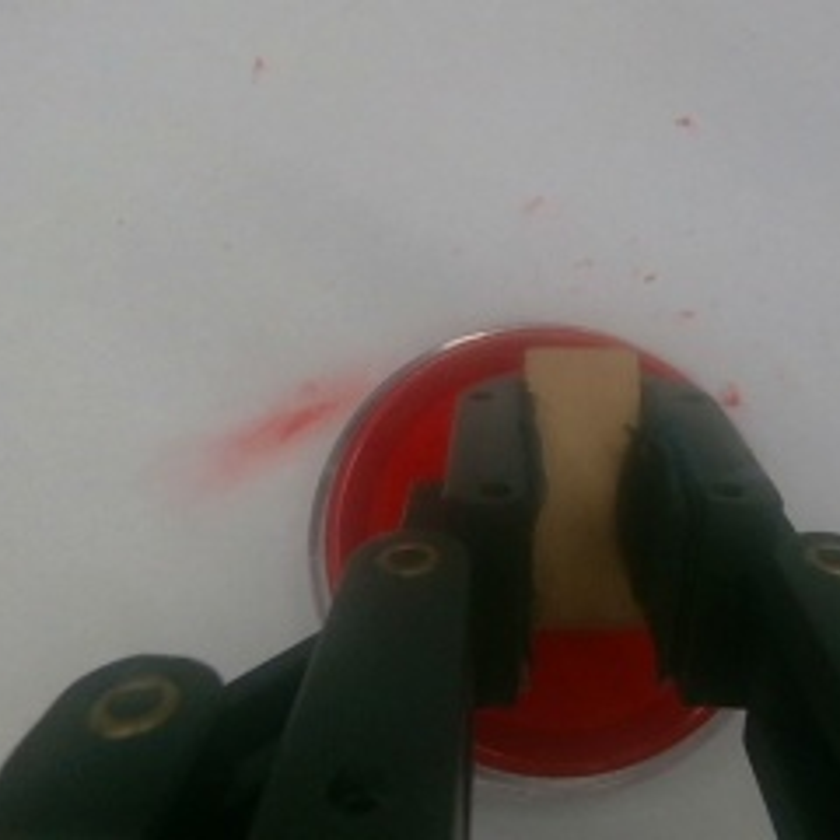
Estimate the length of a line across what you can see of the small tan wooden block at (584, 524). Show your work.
True span ≈ 3.7 cm
Edges: (582, 351), (586, 624)
Apparent span = sqrt((586 - 582)^2 + (624 - 351)^2) = 273 px
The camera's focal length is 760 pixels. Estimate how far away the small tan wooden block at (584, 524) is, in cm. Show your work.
Depth = focal length * true span / apparent span = 760 * 3.7 / 273 = 10.3 cm
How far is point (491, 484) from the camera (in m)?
0.08
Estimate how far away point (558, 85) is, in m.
0.18
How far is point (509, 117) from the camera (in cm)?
17.9
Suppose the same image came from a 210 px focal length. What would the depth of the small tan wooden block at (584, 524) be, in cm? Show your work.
Depth = focal length * true span / apparent span = 210 * 3.7 / 273 = 2.8 cm
